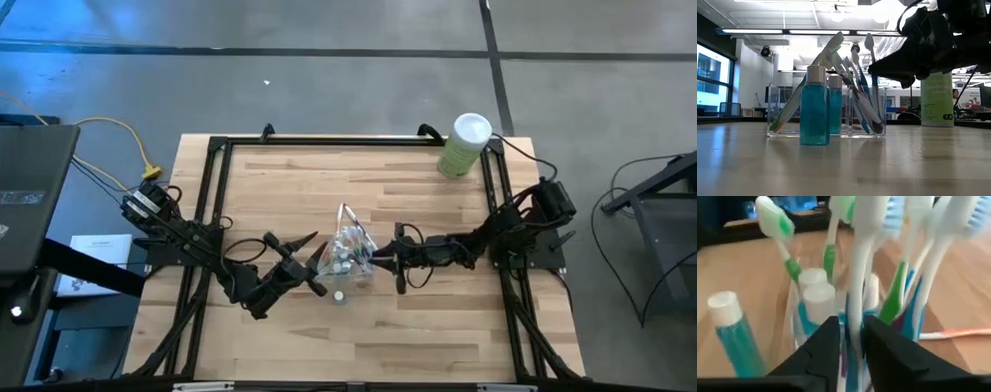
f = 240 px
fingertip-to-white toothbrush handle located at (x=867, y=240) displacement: 0 cm right, 4 cm up, 1 cm back.
